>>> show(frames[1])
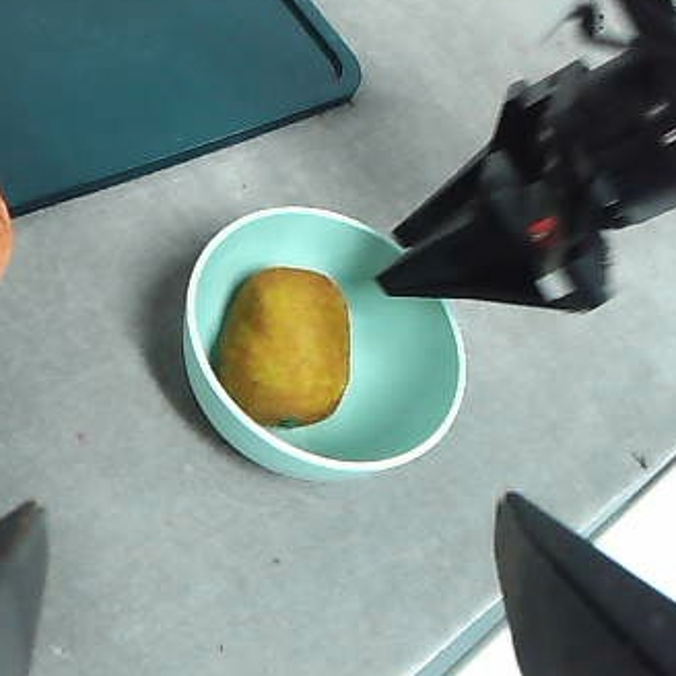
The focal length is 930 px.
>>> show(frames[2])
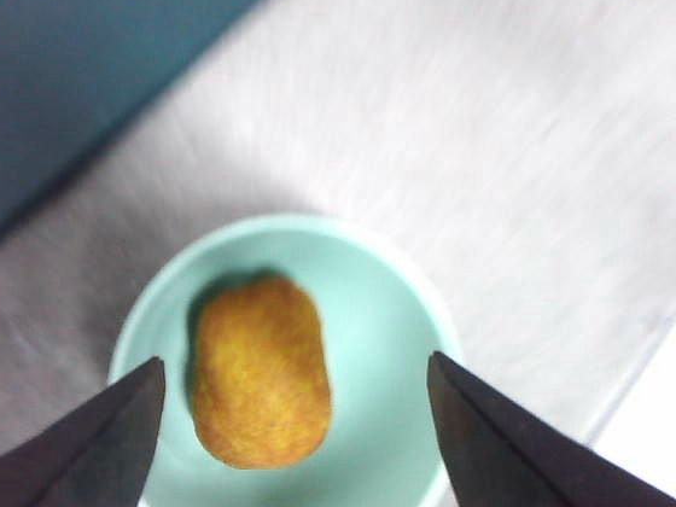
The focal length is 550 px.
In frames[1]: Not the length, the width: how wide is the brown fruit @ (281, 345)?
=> Best guess: 55 mm.
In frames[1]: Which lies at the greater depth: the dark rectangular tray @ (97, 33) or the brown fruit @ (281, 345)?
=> Farther: the dark rectangular tray
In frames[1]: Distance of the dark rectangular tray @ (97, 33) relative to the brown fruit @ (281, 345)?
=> About 215 mm apart.
